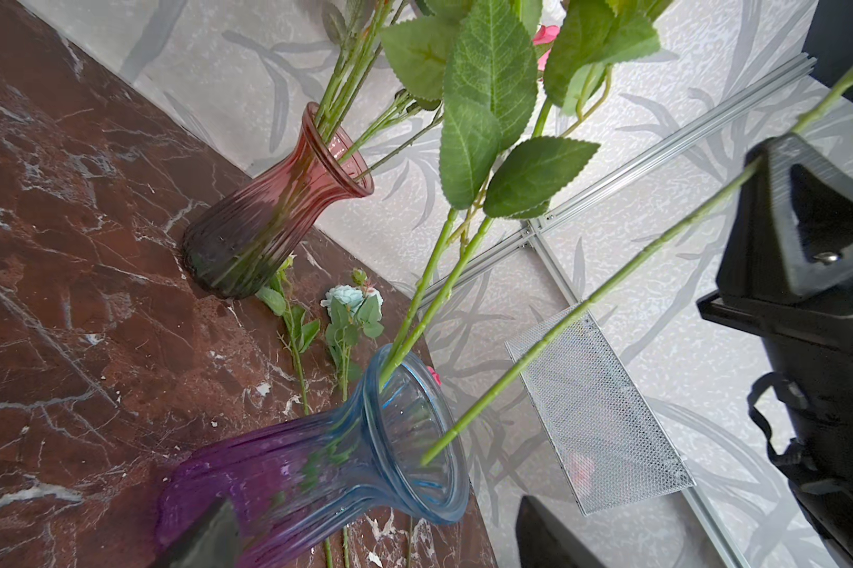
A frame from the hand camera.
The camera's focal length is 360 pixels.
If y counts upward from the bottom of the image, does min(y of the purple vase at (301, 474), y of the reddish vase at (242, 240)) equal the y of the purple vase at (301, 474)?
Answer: yes
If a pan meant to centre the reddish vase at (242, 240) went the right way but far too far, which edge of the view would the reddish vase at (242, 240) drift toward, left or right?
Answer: right
